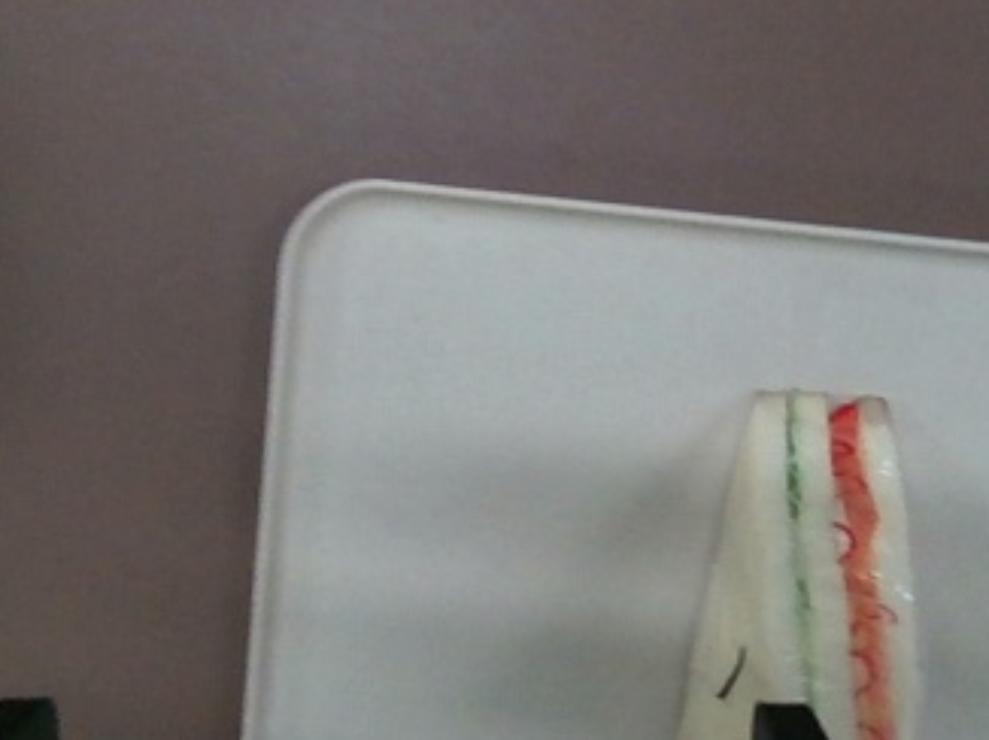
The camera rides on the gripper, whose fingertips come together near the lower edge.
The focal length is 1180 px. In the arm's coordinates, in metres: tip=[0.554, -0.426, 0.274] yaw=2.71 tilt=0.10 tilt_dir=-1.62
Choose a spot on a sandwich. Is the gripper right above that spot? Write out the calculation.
Sandwich: pixel (814, 583)
Spot straight below the gripper: (493, 431)
Offset right in the picture ≈ 0.105 m
Offset up in the picture ≈ -0.043 m
Picture right, in the arm's axes = (cos(yaw), sin(yaw)) = (cos(2.71), sin(2.71)) = (-0.908, 0.418)
Picture up, in the arm's axes = (-sin(yaw), cos(yaw)) = (-0.418, -0.908)
Move = offset right * picture right + offset up * picture up = 0.105 * (-0.908, 0.418) + (-0.043) * (-0.418, -0.908) = (-0.077, 0.083) m
Target = tip + move = (0.554, -0.426) + (-0.077, 0.083) = (0.477, -0.343) m
Length of the move = sqrt((-0.077)^2 + 0.083^2) = 0.113 m
Lined up (within 0.02 m)? 0.113 >= 0.02, so no
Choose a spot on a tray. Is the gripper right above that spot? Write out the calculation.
Tray: pixel (499, 507)
Spot straight below the gripper: (493, 431)
Offset right in the picture ≈ 0.002 m
Offset up in the picture ≈ -0.028 m
Picture right, in the arm's axes = (cos(yaw), sin(yaw)) = (cos(2.71), sin(2.71)) = (-0.908, 0.418)
Picture up, in the arm's axes = (-sin(yaw), cos(yaw)) = (-0.418, -0.908)
Move = offset right * picture right + offset up * picture up = 0.002 * (-0.908, 0.418) + (-0.028) * (-0.418, -0.908) = (0.010, 0.026) m
Target = tip + move = (0.554, -0.426) + (0.010, 0.026) = (0.564, -0.400) m
Length of the move = sqrt(0.010^2 + 0.026^2) = 0.028 m
Lined up (within 0.02 m)? 0.028 >= 0.02, so no
